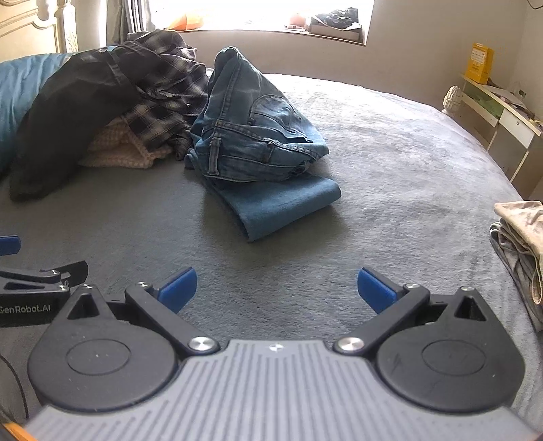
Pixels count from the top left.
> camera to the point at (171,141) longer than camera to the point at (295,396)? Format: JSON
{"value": true}
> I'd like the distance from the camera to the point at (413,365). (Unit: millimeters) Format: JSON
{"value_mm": 48}
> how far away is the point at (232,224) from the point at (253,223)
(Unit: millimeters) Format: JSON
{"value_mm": 59}
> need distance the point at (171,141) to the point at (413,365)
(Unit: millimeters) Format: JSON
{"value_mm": 525}
